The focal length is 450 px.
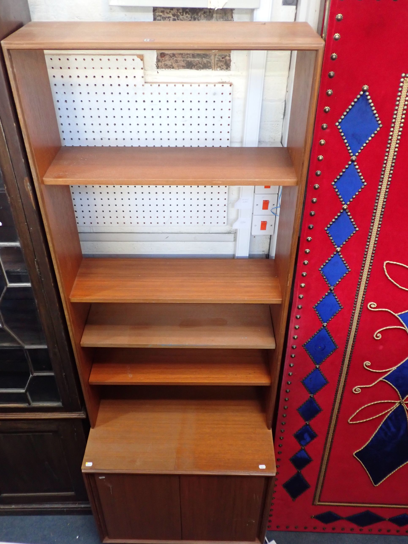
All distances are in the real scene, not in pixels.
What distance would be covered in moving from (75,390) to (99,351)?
228 mm

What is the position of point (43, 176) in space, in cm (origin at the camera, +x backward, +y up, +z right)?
(-161, 34, -57)

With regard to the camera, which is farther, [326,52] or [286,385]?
[286,385]

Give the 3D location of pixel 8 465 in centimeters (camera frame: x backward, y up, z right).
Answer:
(-248, -107, -108)

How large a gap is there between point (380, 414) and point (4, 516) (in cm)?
227

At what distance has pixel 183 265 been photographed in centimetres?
209

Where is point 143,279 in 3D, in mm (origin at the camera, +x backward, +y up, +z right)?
(-1992, -32, -267)

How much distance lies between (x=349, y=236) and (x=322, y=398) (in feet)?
2.85

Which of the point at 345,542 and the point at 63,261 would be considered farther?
the point at 345,542

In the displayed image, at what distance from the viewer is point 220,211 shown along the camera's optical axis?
211 centimetres

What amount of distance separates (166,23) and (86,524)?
268cm

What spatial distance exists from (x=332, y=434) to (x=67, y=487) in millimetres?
1533

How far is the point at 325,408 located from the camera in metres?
2.21

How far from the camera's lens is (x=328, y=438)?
7.55 ft

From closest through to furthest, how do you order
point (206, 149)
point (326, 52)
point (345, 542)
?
point (326, 52), point (206, 149), point (345, 542)

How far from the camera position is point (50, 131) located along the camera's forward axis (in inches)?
68.6

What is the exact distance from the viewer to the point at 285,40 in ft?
4.42

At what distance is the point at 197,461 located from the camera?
2.14 m

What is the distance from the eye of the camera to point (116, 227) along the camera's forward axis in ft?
7.04

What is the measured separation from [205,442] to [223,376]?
361mm

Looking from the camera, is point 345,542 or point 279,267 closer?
point 279,267

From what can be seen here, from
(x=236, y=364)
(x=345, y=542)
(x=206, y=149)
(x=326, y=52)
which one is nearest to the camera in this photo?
(x=326, y=52)

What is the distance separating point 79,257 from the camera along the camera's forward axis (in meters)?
2.10
